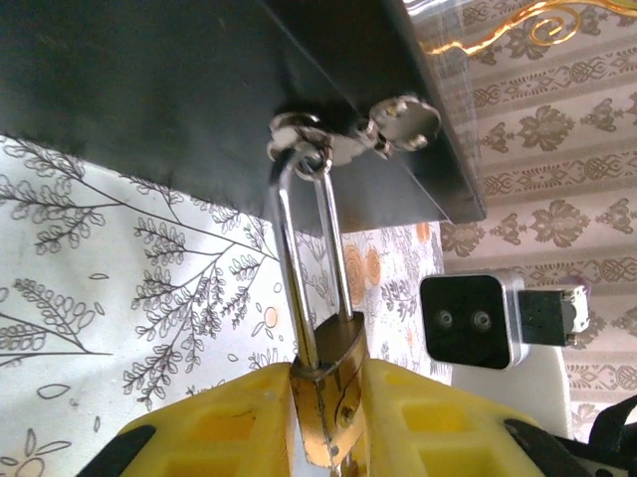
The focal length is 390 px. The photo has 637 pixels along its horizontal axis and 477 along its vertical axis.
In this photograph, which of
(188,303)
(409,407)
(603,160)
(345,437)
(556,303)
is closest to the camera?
(409,407)

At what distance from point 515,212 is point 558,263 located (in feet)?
0.309

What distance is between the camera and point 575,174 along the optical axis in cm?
54.2

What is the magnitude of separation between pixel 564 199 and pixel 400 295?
360mm

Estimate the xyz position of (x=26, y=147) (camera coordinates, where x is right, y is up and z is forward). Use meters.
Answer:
(-0.066, 0.021, 0.086)

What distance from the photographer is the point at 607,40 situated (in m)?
0.534

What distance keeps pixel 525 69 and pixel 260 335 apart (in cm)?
61.4

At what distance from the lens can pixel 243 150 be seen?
0.097 m

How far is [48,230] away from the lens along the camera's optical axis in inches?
3.48

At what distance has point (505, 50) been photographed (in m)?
0.593

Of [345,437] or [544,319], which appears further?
[544,319]

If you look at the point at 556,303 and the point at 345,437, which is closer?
the point at 345,437

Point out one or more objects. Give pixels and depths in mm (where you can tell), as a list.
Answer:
- little metal hasp (343, 151)
- padlock (328, 388): 84 mm

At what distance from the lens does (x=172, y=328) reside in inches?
4.59

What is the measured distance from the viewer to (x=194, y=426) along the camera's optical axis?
0.231ft

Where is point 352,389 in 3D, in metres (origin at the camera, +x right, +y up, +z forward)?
(0.007, -0.035, 0.090)

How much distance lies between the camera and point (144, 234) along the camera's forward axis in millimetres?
112

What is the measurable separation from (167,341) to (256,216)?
0.064 metres
